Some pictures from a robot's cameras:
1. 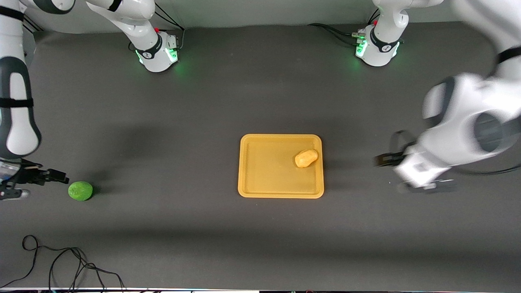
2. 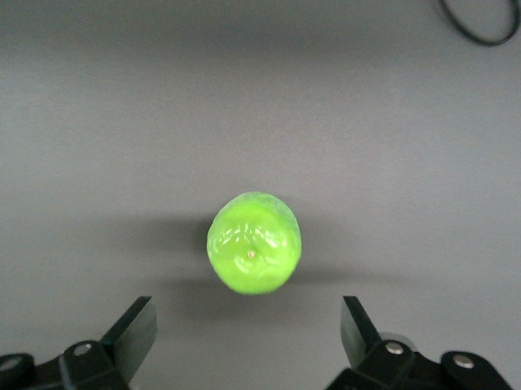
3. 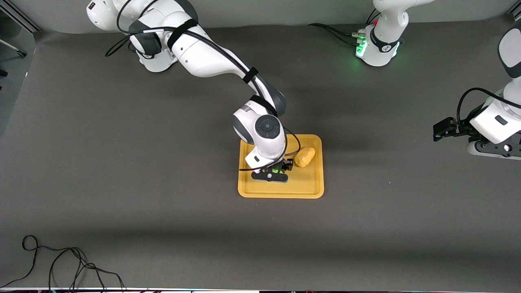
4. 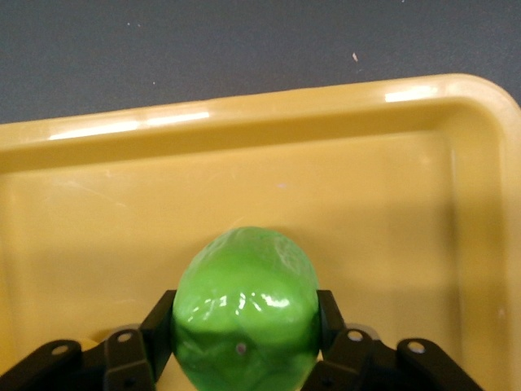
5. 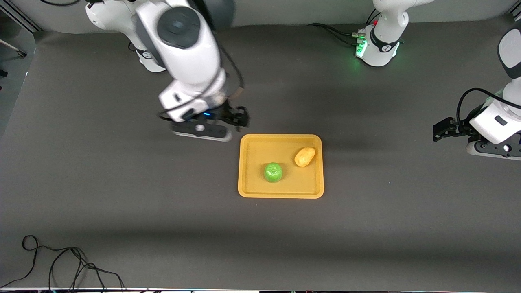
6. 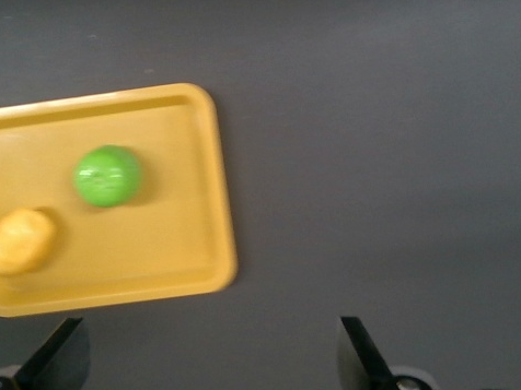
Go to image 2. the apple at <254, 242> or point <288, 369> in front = the apple at <254, 242>
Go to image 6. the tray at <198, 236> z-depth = 55.0 cm
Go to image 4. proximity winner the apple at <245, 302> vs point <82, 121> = the apple at <245, 302>
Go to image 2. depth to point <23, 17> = 26.8 cm
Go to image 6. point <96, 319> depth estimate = 56.1 cm
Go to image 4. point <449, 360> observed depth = 9.7 cm
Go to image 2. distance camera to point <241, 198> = 24.0 cm
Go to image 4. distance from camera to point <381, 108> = 16.0 cm
